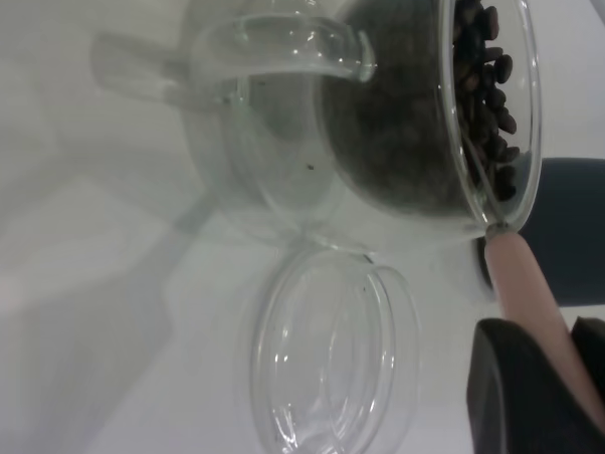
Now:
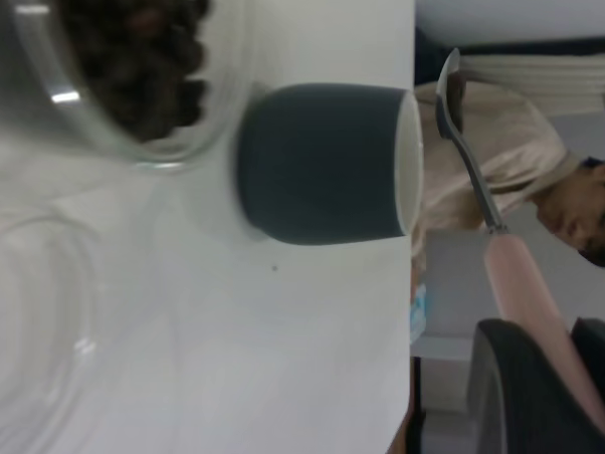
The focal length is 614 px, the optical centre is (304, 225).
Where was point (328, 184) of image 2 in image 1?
[569, 249]
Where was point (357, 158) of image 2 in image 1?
[599, 226]
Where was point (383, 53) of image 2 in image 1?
[597, 125]
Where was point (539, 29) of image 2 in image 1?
out of view
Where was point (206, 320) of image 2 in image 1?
[454, 368]
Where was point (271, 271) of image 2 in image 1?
hidden
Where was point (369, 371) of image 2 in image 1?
hidden
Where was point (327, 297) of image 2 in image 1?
hidden
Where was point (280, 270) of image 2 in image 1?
hidden
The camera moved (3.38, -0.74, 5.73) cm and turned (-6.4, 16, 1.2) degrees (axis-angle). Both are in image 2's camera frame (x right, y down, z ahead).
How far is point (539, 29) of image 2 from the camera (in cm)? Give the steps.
In image 1: out of view, so can't triangulate
Estimated depth ~ 112.9 cm
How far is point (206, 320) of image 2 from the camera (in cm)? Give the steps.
In image 1: (454, 368)
Lens distortion: small
Corrected for the turn = (454, 368) rotated by (6.4, -16, -1.2) degrees = (280, 293)
Disparity in x = 280 - 206 = 74 px
Pixels from centre = 280 - 304 = -24 px
Depth = (focal length * move right - pixels from centre * move ahead) / disparity = (614 * 3.38 - (-24) * 5.73) / 74 = (2075.32 - (-137.52)) / 74 = 2212.84 / 74 = 29.9 cm
